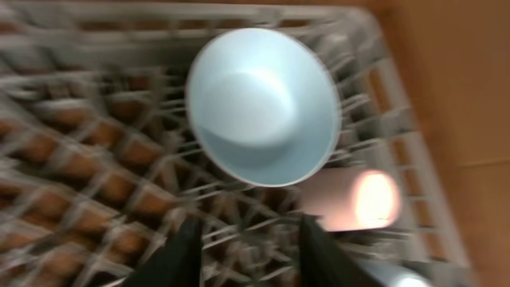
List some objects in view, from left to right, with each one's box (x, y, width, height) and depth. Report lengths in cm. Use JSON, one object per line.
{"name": "white plastic dish rack", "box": [0, 2, 473, 284], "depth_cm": 24.9}
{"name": "pink cup", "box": [296, 167, 106, 64], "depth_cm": 24.5}

